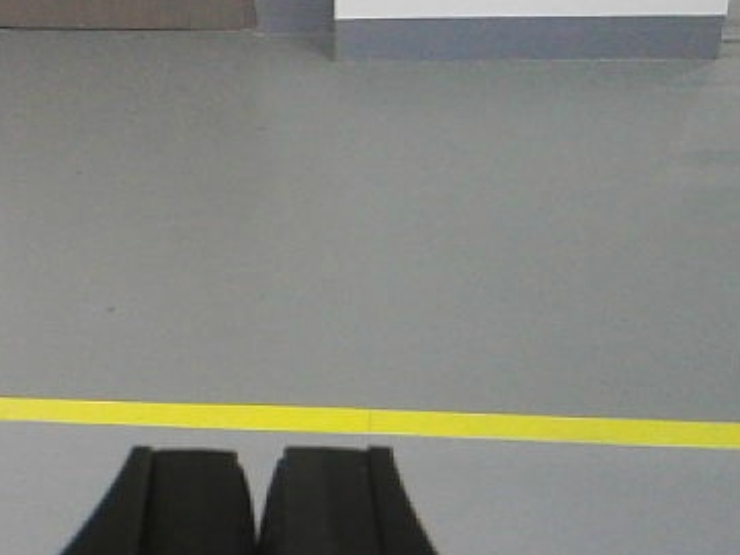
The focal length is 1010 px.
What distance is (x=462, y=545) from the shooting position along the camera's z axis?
49.41 inches

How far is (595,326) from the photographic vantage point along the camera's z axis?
164.2 cm

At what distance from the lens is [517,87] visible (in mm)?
2454

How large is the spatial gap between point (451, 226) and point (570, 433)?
1.880 ft

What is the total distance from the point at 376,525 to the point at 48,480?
4.307ft

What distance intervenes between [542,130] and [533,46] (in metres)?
0.44

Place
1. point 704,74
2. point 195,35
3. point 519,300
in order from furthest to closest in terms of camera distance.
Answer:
1. point 195,35
2. point 704,74
3. point 519,300

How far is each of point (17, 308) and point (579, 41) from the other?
5.207 feet

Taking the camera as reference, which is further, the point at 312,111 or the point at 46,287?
the point at 312,111

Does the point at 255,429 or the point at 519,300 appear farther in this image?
the point at 519,300

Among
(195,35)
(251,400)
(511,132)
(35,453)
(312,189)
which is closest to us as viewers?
(35,453)

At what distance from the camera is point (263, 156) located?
84.51 inches

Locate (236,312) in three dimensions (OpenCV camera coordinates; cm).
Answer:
(-22.0, 5.8, 166.5)

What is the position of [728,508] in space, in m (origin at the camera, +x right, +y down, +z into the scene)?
(0.438, 0.285, 1.317)

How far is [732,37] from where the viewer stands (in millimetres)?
2693

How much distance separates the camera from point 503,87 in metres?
2.46

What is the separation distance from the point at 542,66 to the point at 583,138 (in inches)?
16.49

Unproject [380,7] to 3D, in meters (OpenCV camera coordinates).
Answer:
(0.025, -0.681, 2.553)

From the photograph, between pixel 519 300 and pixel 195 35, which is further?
pixel 195 35

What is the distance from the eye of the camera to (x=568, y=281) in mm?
1746

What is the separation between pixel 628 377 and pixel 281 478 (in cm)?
145.8

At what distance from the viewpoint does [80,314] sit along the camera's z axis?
65.16 inches

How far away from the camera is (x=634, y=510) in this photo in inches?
51.56
